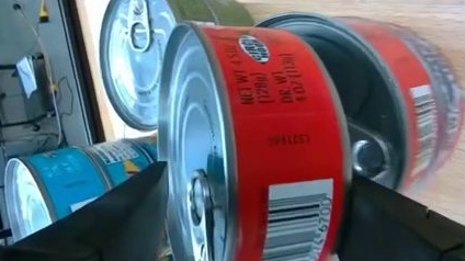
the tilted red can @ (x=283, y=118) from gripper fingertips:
3.4 cm
